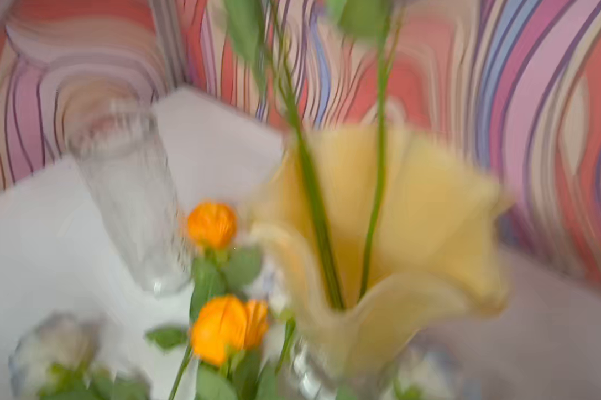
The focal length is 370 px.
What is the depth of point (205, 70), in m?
0.745
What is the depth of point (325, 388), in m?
0.346
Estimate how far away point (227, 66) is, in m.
0.694
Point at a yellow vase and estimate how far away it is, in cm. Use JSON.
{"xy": [428, 285], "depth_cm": 16.8}
